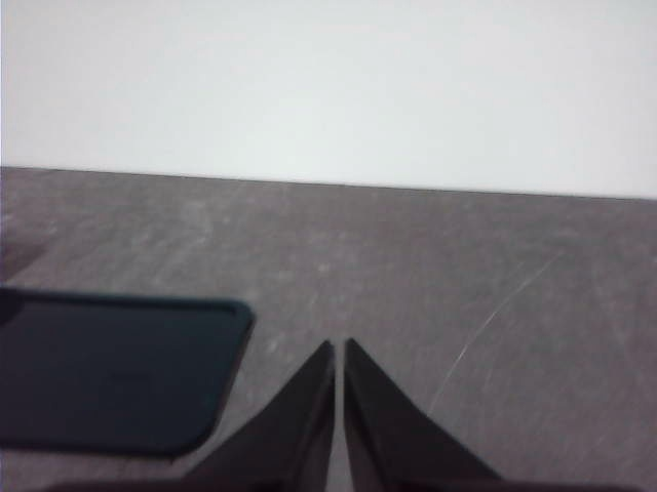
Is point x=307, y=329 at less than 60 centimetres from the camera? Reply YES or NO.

YES.

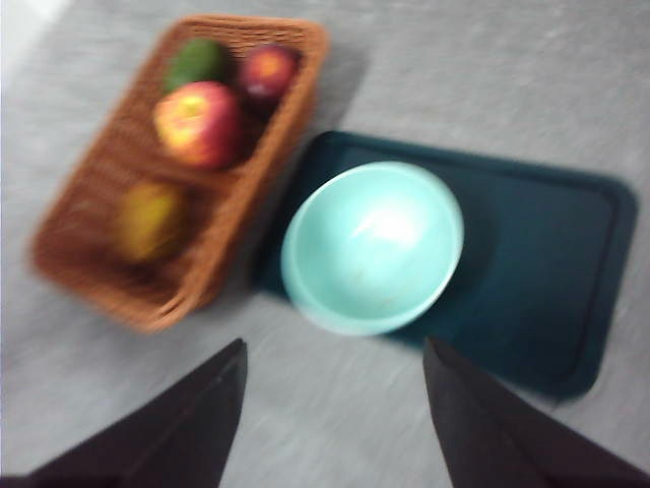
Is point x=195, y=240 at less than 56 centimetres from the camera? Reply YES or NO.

YES.

